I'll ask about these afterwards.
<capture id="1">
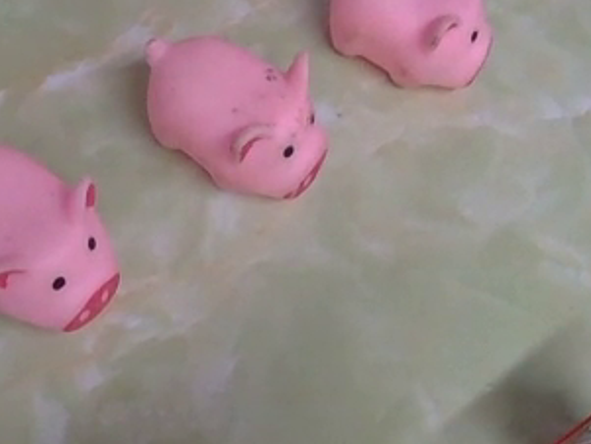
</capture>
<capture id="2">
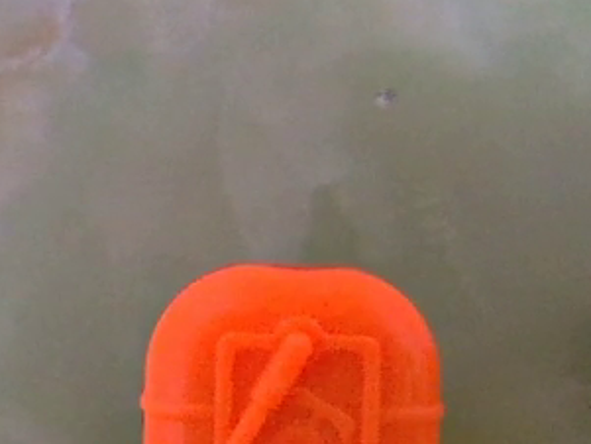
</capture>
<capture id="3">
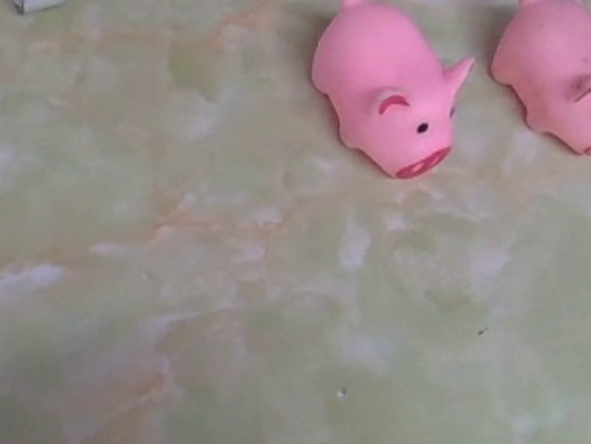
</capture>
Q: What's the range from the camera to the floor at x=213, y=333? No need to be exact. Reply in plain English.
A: 18 centimetres, roughly.
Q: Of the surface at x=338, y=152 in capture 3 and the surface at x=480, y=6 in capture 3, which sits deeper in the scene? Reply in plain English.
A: The farther one is the surface at x=480, y=6 in capture 3.
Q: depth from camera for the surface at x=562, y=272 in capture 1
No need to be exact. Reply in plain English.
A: Close to 21 centimetres.
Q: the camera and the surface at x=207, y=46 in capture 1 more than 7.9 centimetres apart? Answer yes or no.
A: Yes.
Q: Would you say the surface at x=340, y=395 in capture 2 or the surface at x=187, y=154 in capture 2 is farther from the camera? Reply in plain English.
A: The farther one is the surface at x=187, y=154 in capture 2.
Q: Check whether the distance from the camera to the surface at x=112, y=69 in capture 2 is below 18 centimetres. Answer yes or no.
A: Yes.
